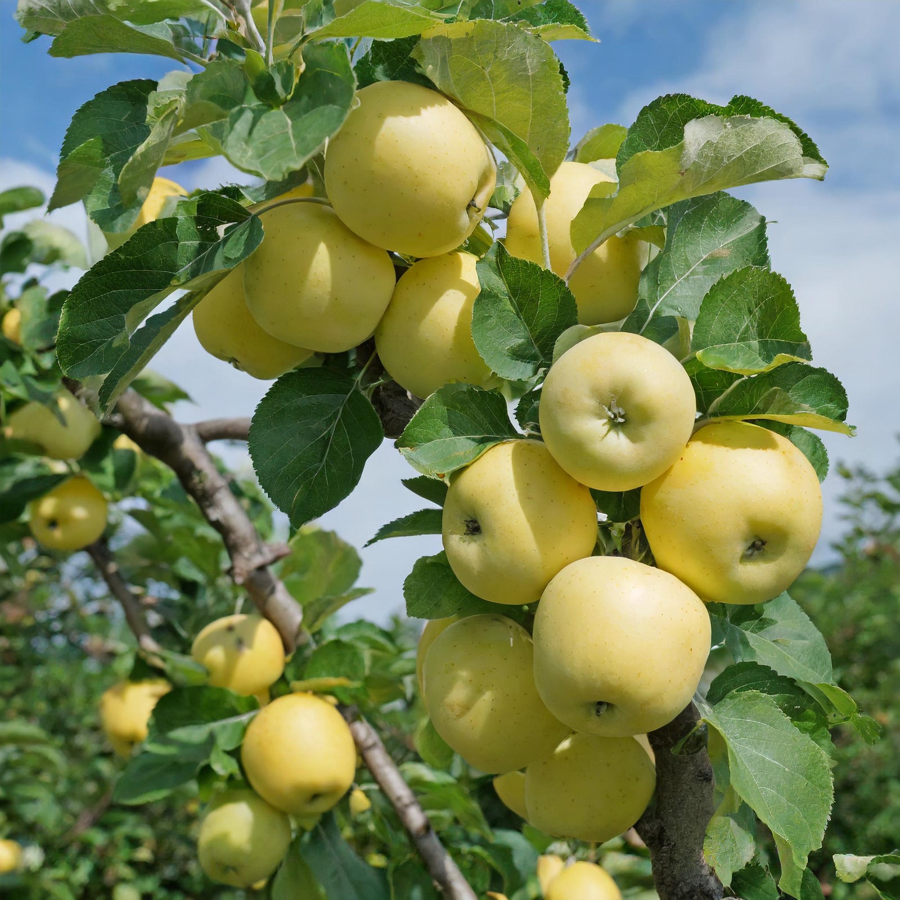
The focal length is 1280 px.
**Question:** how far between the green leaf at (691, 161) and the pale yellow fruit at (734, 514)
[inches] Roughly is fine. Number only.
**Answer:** 6

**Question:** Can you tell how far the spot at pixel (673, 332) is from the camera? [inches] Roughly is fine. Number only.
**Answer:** 21

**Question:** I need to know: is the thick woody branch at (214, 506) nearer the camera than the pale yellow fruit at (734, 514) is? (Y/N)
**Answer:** N

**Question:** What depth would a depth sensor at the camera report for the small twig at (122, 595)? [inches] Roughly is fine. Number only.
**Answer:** 40

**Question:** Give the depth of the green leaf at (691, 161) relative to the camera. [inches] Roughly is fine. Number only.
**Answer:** 20

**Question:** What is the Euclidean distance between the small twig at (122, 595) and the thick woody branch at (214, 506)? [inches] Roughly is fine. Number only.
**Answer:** 7

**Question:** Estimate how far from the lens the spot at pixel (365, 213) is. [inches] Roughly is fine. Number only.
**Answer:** 20

